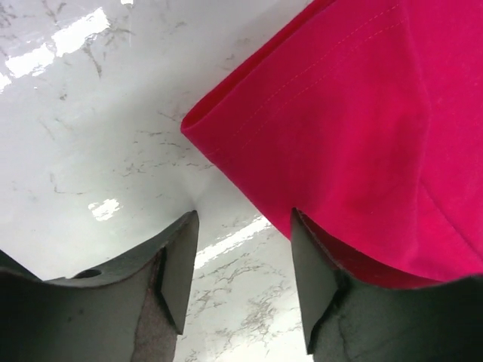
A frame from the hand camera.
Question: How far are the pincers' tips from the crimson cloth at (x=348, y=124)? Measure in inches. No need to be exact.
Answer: 3in

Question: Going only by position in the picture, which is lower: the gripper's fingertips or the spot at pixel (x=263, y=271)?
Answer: the spot at pixel (x=263, y=271)

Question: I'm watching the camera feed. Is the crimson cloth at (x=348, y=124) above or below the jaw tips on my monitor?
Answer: above

